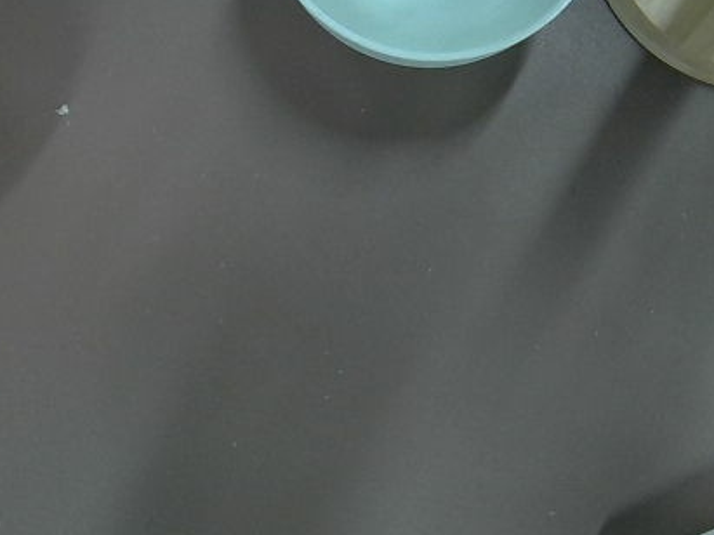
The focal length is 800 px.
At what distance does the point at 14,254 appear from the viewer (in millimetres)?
351

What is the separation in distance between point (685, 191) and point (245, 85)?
0.654 feet

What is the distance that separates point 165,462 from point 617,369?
0.644ft

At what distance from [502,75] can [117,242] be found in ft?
0.612

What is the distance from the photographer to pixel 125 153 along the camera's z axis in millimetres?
354

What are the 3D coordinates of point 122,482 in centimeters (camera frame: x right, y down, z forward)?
(-10.0, 9.1, 34.4)

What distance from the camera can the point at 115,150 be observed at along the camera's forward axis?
0.354 meters

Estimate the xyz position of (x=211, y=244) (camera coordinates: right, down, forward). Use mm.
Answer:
(-64, -10, 351)

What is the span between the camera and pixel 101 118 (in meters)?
0.355

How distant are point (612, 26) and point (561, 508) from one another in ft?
0.693

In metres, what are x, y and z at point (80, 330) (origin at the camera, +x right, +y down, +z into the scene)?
(-0.120, 0.028, 0.348)

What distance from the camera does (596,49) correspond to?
359 millimetres

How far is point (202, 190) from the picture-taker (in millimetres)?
353

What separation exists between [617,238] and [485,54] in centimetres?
10.7

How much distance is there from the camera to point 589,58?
1.176 ft

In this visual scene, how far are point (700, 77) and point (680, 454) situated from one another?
0.537ft

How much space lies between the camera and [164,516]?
34.3cm

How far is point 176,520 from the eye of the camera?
0.343 m
